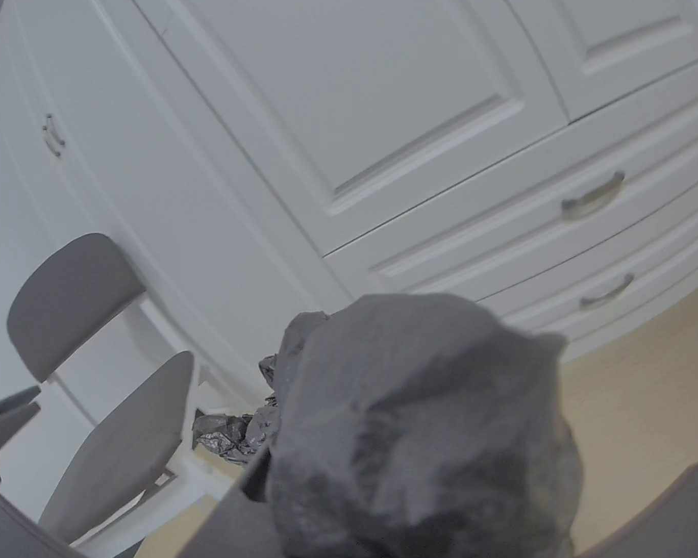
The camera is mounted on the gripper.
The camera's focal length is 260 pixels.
[request] How far away from the viewer does the surface at [219, 252] sit?
[reply] about 43.7 cm
[request] Is the surface at [169, 71] further away from the camera than the surface at [160, 236]?
[reply] no
[request] How much distance separates the camera from the surface at [232, 352]?
[reply] about 59.0 cm
[request] Determine whether the surface at [528, 269] is positioned farther from the camera than the surface at [230, 105].
[reply] yes
[request] distance from camera to the surface at [338, 216]?
[reply] about 36.8 cm
[request] What's the length of the vector from the surface at [230, 105] to the surface at [160, 236]?
[reply] about 30.0 cm
